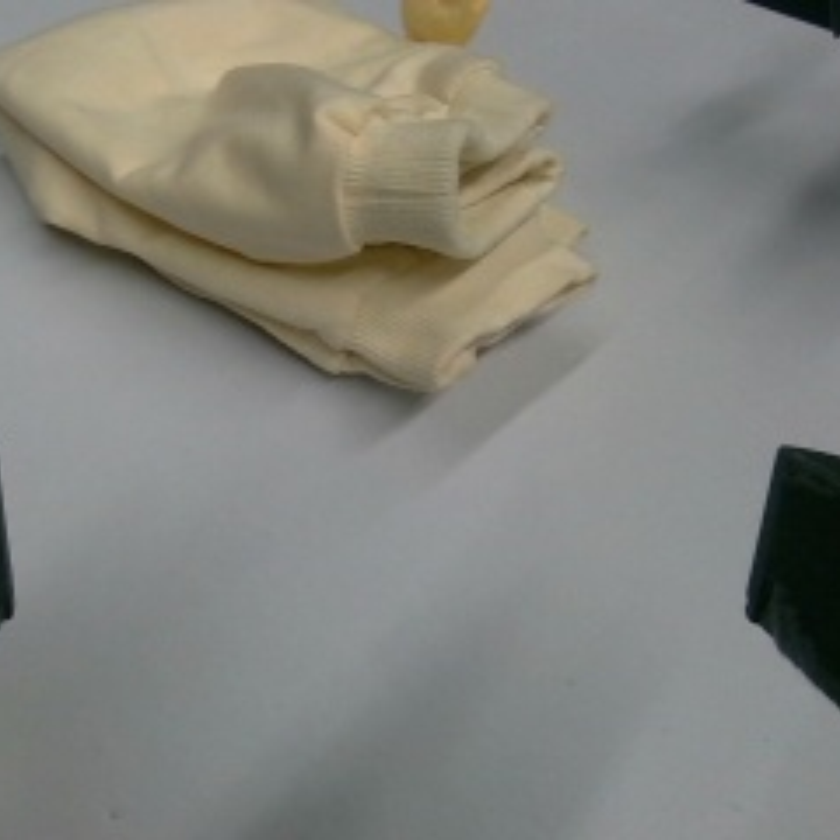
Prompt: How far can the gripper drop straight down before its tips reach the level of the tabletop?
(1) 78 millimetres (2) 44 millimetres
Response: 1

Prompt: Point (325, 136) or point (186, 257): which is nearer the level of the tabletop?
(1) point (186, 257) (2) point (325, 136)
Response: 1

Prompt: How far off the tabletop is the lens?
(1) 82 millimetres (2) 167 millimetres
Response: 2

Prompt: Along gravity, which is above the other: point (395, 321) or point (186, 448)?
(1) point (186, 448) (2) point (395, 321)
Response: 2

